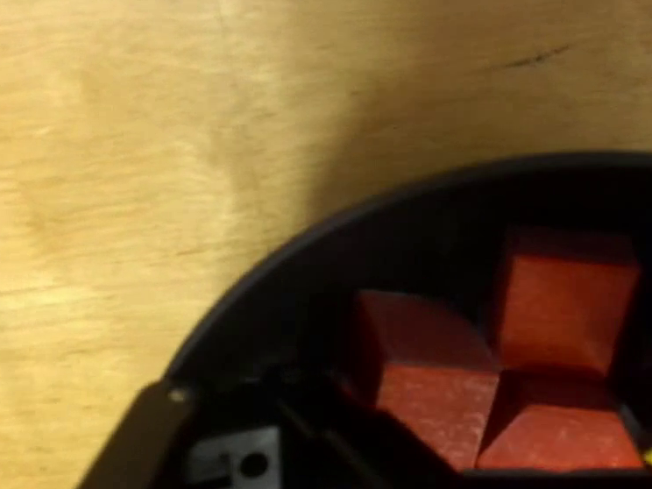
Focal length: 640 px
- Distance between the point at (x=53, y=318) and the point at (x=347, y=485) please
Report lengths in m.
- About 0.129 meters, straight-line.
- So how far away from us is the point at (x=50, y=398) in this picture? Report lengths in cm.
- Close to 20.0 centimeters.
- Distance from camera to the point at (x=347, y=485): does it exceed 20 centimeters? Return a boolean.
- False
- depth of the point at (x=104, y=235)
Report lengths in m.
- Close to 0.178 meters.
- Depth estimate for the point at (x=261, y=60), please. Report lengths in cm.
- The depth is 15.7 centimeters.
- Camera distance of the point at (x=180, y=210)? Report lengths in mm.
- Somewhere near 173 millimeters.
